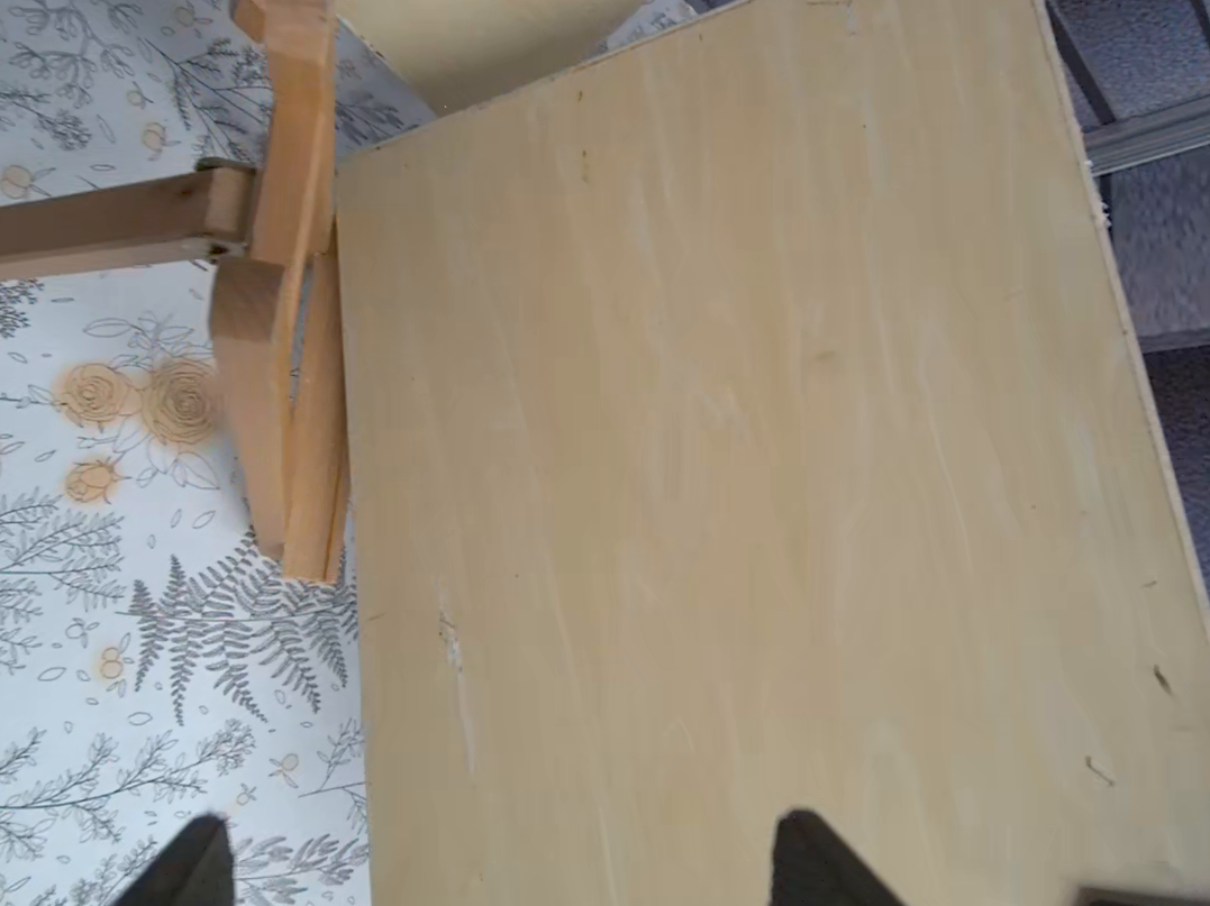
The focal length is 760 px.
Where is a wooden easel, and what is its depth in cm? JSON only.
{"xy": [247, 217], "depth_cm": 20.3}
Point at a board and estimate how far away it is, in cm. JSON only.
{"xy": [771, 530], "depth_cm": 27.0}
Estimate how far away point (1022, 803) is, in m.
0.229
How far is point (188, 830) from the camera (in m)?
0.089
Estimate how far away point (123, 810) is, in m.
0.359
